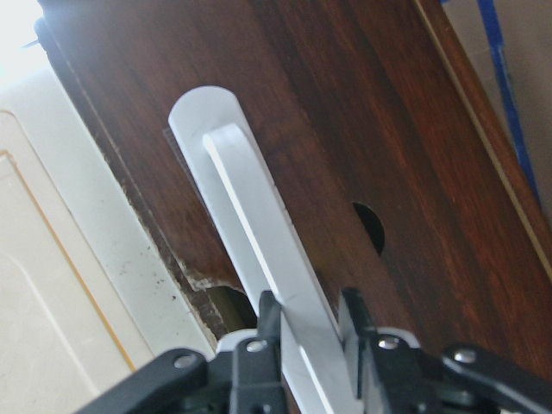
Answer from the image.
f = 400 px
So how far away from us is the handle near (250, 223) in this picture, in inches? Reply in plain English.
The handle near (250, 223) sits about 5.3 inches away.
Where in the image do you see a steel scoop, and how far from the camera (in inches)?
I can't see the steel scoop here.
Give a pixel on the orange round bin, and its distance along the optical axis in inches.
I can't tell, because I don't see any orange round bin.
